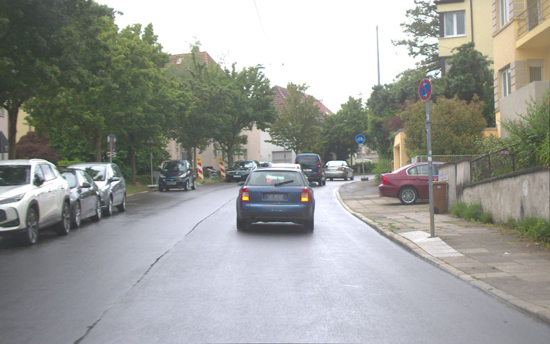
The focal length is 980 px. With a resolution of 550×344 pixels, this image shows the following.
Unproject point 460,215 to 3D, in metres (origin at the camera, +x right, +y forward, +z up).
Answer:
(4.77, 24.95, -1.17)

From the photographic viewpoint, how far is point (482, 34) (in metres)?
65.0

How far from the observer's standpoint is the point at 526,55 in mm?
35845

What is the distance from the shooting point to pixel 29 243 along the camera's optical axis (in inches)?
735

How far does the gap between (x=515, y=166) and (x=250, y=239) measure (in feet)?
24.9

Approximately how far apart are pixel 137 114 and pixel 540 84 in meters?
19.2

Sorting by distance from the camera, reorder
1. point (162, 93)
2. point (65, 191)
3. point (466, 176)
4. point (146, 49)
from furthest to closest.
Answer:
point (162, 93), point (146, 49), point (466, 176), point (65, 191)

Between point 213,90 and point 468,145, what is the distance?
29.2m

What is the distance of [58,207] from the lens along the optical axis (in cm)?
2001

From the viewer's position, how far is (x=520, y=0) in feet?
119

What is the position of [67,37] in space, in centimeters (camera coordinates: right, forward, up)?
(-495, 2355, 311)

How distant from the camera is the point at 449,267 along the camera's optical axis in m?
14.7

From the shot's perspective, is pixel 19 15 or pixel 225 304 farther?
pixel 19 15

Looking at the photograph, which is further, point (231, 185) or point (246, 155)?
point (246, 155)

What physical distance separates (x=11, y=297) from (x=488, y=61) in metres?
44.1

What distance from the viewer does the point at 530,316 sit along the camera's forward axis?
9.94 metres

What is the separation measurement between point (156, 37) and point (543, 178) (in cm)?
3409

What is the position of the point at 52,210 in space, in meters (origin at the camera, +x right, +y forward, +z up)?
(-4.40, 19.57, -0.83)

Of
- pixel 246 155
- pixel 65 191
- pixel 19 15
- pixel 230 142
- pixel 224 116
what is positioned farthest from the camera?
pixel 246 155

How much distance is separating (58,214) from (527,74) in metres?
21.3

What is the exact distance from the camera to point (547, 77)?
119ft

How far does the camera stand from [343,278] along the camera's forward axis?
1300 centimetres

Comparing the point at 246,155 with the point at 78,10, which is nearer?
the point at 78,10
